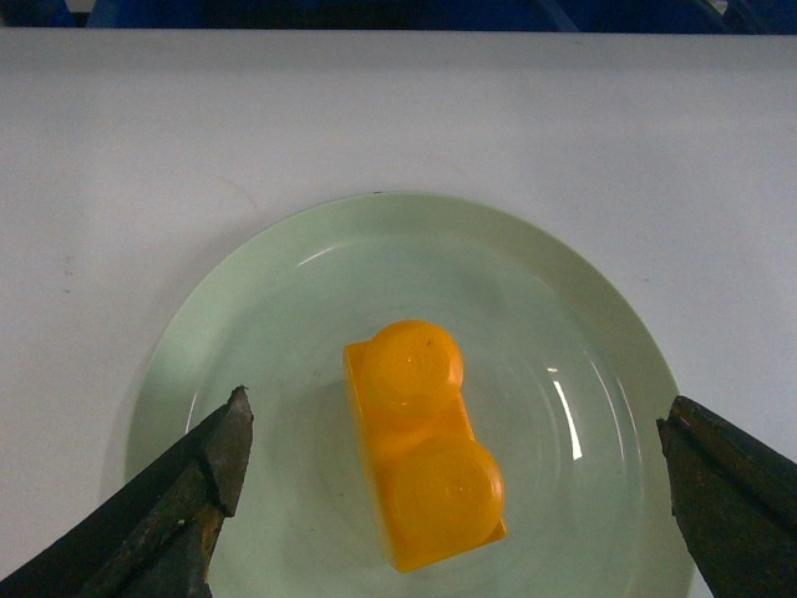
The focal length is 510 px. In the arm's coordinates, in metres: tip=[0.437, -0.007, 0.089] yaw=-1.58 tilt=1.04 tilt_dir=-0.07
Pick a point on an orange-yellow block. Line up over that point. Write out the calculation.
Orange-yellow block: at (424, 442)
Spot straight below the gripper: (438, 452)
Error right in the picture ≈ -0.003 m
Error up in the picture ≈ 0.004 m
Picture right, in the arm's axes = (cos(yaw), sin(yaw)) = (cos(-1.58), sin(-1.58)) = (-0.009, -1.000)
Picture up, in the arm's axes = (-sin(yaw), cos(yaw)) = (1.000, -0.009)
Move = error right · picture right + error up · picture up = -0.003 · (-0.009, -1.000) + 0.004 · (1.000, -0.009) = (0.004, 0.003) m
Goal = tip + move = (0.437, -0.007) + (0.004, 0.003) = (0.441, -0.004) m
Length of the move = √(0.004² + 0.003²) = 0.005 m
Lined up to begin with (within 0.02 m)? 0.005 < 0.02, so yes
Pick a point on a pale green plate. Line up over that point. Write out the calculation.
Pale green plate: at (249, 310)
Spot straight below the gripper: (438, 452)
Error right in the picture ≈ -0.060 m
Error up in the picture ≈ 0.061 m
Picture right, in the arm's axes = (cos(yaw), sin(yaw)) = (cos(-1.58), sin(-1.58)) = (-0.009, -1.000)
Picture up, in the arm's axes = (-sin(yaw), cos(yaw)) = (1.000, -0.009)
Move = error right · picture right + error up · picture up = -0.060 · (-0.009, -1.000) + 0.061 · (1.000, -0.009) = (0.062, 0.059) m
Goal = tip + move = (0.437, -0.007) + (0.062, 0.059) = (0.499, 0.052) m
Length of the move = √(0.062² + 0.059²) = 0.086 m
Lined up to begin with (within 0.02 m)? 0.086 ≥ 0.02, so no
